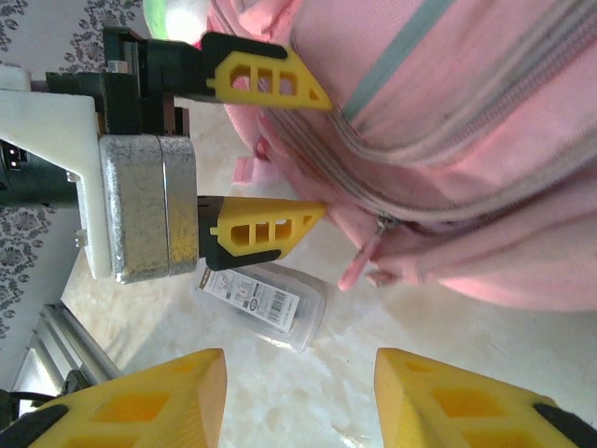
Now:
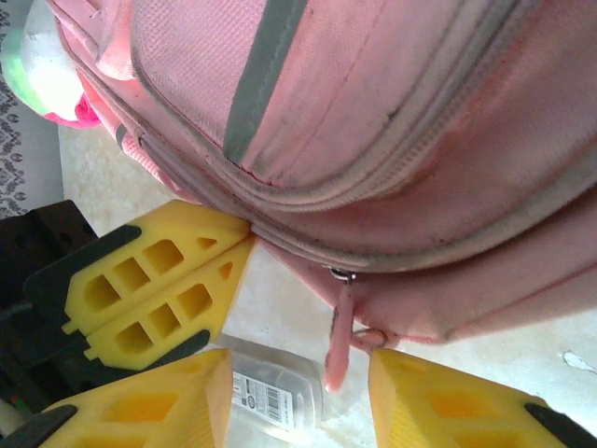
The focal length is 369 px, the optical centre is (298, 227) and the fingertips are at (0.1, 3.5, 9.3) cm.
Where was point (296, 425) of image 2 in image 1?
[292, 328]
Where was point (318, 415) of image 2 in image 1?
[313, 332]
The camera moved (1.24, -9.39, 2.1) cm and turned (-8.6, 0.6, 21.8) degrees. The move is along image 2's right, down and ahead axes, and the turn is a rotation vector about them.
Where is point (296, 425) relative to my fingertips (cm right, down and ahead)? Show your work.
Same point in image 1: (292, 328)
Lens distortion: small
With the camera's turn undone = (292, 328) rotated by (8.6, -0.6, -21.8) degrees = (315, 268)
Parallax in y = 268 - 425 = -157 px
Pixels from centre = 268 - 227 = 41 px
Depth = (focal length * move down - pixels from centre * move ahead) / parallax = (369 * (-9.39) - 41 * 2.1) / (-157) = (-3464.91 - 86.1) / (-157) = -3551.01 / (-157) = 22.6 cm
Right of the camera = (x - centre x) * depth / focal length = (296 - 298) * 22.6 / 369 = -0.1 cm
Down from the camera = (y - centre y) * depth / focal length = (425 - 227) * 22.6 / 369 = 12.1 cm
From the fingertips = (right, down, depth) - fingertips = (-0.1, 12.1, 22.6) - (0.1, 3.5, 9.3) = (-0.2, 8.6, 13.3) cm
If I closed now, would that point be between the fingertips? no
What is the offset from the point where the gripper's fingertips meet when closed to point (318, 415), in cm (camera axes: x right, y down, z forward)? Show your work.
Same point in image 1: (313, 332)
Lens distortion: small
With the camera's turn undone = (313, 332) rotated by (8.6, -0.6, -21.8) degrees = (335, 264)
Parallax in y = 264 - 415 = -151 px
Pixels from centre = 264 - 227 = 37 px
Depth = (focal length * move down - pixels from centre * move ahead) / parallax = (369 * (-9.39) - 37 * 2.1) / (-151) = (-3464.91 - 77.7) / (-151) = -3542.61 / (-151) = 23.5 cm
Right of the camera = (x - centre x) * depth / focal length = (318 - 298) * 23.5 / 369 = 1.3 cm
Down from the camera = (y - centre y) * depth / focal length = (415 - 227) * 23.5 / 369 = 12.0 cm
From the fingertips = (right, down, depth) - fingertips = (1.3, 12.0, 23.5) - (0.1, 3.5, 9.3) = (1.2, 8.5, 14.2) cm
If I closed now, would that point be between the fingertips? no
